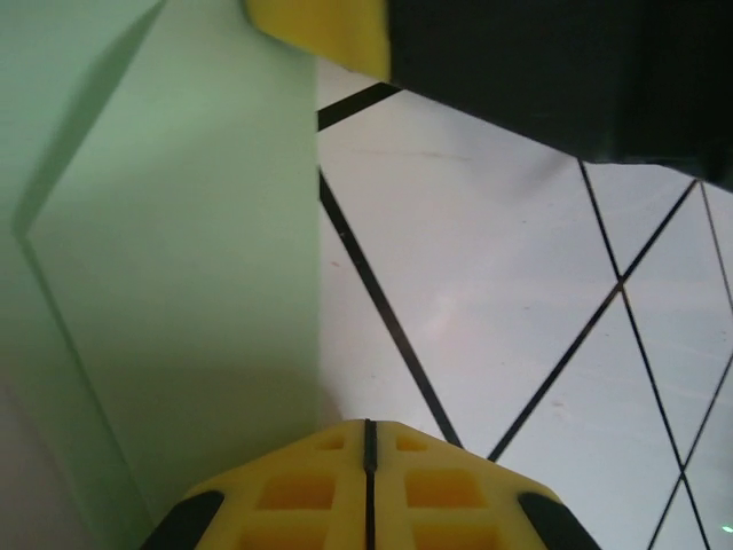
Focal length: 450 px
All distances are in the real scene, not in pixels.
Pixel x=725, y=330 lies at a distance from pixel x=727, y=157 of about 9 inches.
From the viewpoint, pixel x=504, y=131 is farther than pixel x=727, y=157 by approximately 3 inches.
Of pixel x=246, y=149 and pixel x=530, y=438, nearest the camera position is pixel x=246, y=149.
